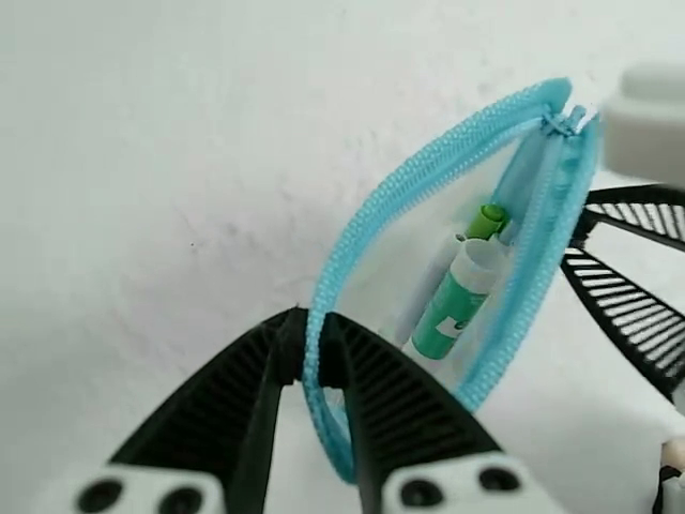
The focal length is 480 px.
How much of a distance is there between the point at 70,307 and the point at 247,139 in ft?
0.535

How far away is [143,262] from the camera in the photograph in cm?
32.4

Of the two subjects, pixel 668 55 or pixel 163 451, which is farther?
pixel 668 55

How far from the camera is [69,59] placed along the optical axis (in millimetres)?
352

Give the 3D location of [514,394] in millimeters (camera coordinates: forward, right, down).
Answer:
(295, 104, 85)

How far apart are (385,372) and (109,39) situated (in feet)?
1.165

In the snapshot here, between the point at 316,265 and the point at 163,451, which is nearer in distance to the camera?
the point at 163,451

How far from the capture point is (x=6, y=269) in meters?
0.330

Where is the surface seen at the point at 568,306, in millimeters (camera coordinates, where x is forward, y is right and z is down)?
(301, 140, 32)

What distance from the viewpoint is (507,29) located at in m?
0.334

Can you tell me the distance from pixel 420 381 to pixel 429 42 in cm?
29.6

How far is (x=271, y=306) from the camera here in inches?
12.33

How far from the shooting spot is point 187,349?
0.313 metres

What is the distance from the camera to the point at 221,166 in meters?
0.332

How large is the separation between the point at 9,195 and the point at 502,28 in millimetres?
361

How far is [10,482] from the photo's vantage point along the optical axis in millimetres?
306

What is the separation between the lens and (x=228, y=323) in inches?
12.35

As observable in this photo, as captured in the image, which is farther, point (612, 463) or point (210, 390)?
point (612, 463)

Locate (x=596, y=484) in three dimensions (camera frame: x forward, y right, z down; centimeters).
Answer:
(28.4, 14.9, 13.4)

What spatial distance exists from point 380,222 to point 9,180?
1.047 ft

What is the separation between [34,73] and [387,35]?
257 millimetres
